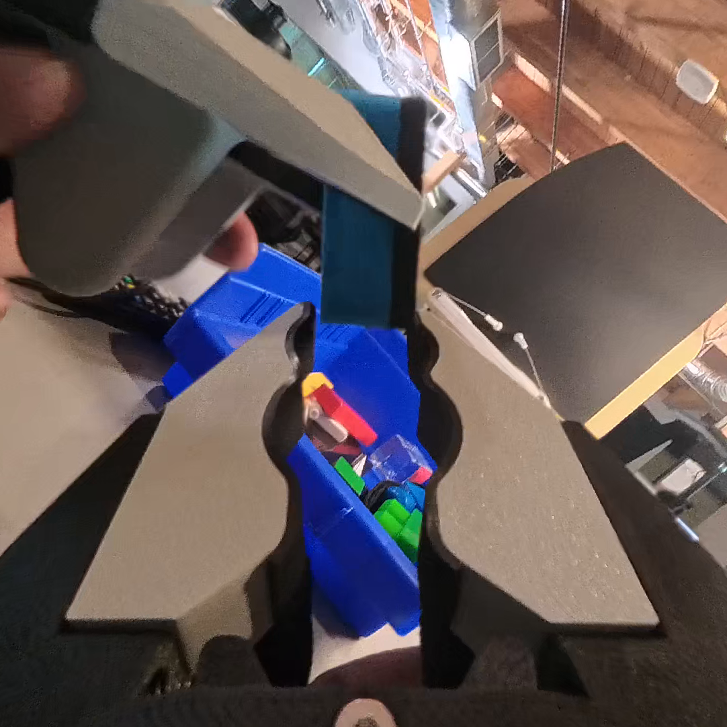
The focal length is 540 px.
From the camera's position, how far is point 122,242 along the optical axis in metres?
0.104

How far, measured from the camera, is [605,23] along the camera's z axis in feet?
13.597

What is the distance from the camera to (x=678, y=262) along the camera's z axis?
716 millimetres

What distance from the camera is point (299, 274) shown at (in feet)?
1.189

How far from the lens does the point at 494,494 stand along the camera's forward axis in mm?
81

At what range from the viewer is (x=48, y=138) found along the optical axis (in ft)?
0.325

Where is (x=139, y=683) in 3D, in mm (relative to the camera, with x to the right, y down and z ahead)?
(-24, 34, 58)

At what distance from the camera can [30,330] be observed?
0.266 meters

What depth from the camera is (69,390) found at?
254 mm

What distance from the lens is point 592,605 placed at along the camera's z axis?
0.215 ft

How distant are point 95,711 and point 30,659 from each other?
0.011 metres

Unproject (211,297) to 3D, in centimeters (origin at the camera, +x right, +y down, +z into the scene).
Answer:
(-8.5, -3.7, 30.2)

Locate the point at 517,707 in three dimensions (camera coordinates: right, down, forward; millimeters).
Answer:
(15, 33, 53)
